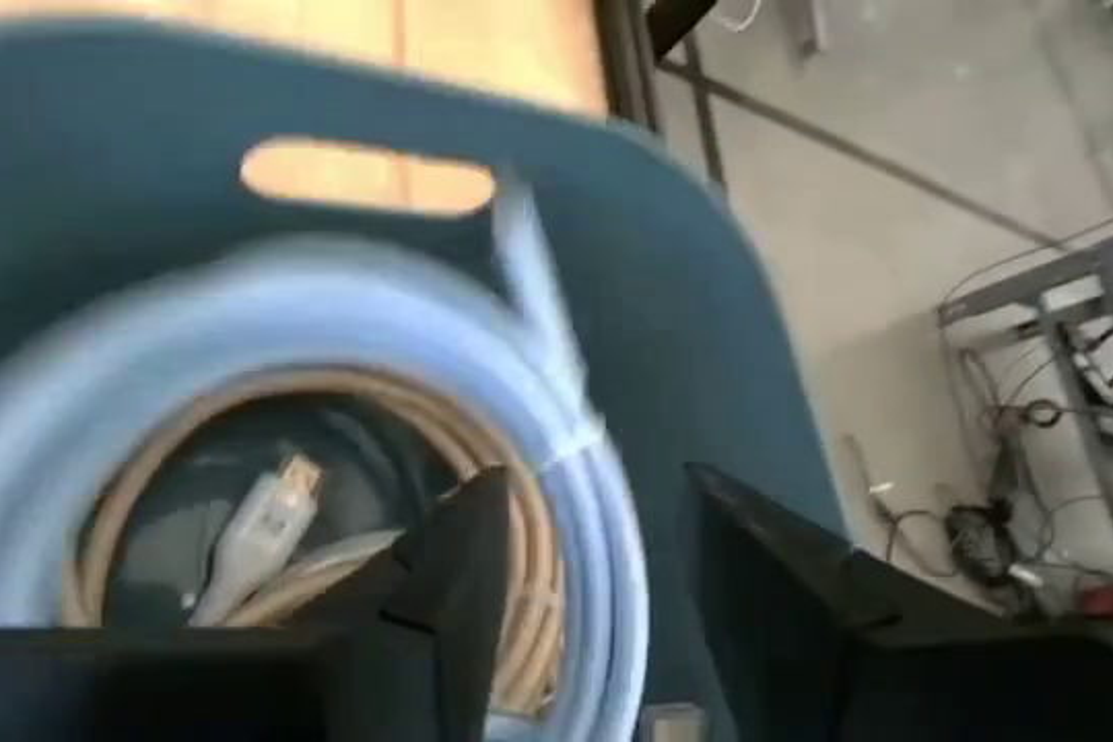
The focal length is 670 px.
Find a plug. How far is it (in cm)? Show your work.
Position in the image: (268, 524)
Edge pixels: (228, 527), (283, 564)
Apparent size = sqrt((283 - 228)^2 + (564 - 527)^2) = 66 px
Actual size ≈ 1.7 cm
Distance from the camera = focal length * actual size / apparent size = 670 * 1.7 / 66 = 17.3 cm
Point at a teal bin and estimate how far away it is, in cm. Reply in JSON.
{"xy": [62, 132], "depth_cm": 11.5}
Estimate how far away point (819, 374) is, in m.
1.855
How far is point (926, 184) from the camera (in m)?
2.622
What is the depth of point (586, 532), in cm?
15.8
